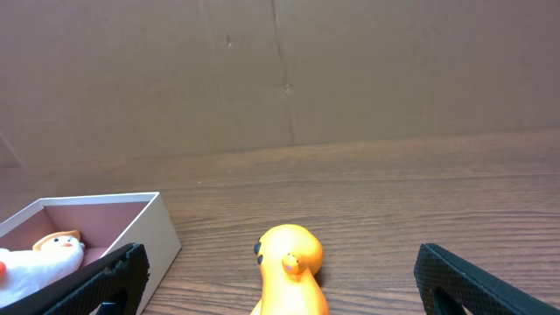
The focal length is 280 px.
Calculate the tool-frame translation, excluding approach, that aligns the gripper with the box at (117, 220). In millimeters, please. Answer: 223 millimeters to the left, then 172 millimeters down
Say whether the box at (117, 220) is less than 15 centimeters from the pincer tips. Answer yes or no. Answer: no
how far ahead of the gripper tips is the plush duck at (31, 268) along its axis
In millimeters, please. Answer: 159 millimeters
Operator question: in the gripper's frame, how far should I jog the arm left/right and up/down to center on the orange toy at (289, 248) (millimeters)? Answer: 11 millimeters to the right, then 126 millimeters down
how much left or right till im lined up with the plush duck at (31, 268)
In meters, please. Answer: 0.274 meters to the left
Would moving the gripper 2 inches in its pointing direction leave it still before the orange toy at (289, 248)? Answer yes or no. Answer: yes
